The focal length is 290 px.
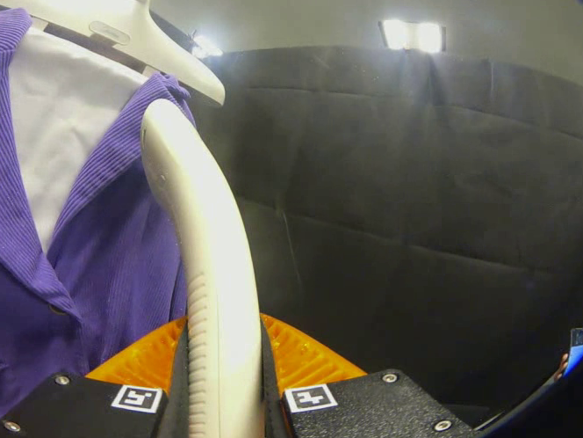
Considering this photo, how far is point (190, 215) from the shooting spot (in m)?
0.122

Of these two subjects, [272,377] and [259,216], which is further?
[259,216]

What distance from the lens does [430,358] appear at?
564 millimetres

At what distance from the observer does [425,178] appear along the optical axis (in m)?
0.629

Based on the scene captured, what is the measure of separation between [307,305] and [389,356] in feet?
0.861

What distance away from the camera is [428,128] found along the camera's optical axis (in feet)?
2.100

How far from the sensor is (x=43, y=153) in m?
0.158

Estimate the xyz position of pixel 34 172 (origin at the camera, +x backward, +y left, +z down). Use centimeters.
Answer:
(-15.4, 19.5, -3.7)

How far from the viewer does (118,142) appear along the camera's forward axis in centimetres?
19.7

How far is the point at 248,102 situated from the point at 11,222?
2.743 feet

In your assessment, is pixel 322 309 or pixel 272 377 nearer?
pixel 272 377

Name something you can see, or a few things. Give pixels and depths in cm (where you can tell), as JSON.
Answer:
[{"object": "white garment steamer", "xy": [207, 244], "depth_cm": 11.7}, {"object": "white hanger", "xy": [111, 28]}, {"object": "white inner cloth", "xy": [63, 120], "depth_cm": 16.8}]

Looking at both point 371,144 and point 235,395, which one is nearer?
point 235,395

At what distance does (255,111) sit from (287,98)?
109mm

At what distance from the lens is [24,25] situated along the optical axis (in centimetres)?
9.3

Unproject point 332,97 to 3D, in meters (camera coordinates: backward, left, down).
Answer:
(-0.746, -0.132, -0.386)

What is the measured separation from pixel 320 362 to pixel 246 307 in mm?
40

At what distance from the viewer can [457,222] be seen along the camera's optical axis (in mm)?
588
